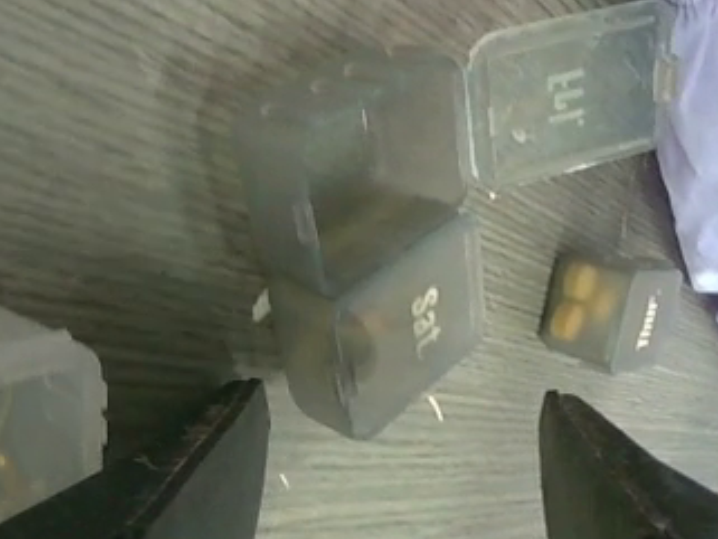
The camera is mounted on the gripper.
the point at <551, 508> range from camera - 0.133 meters.
shallower of the point at <92, 103> and the point at <540, 83> - The point at <92, 103>.
depth reading for the point at <144, 504> - 0.092 meters.
far object the point at <19, 325> vs the point at <448, 446> - The point at <448, 446>.
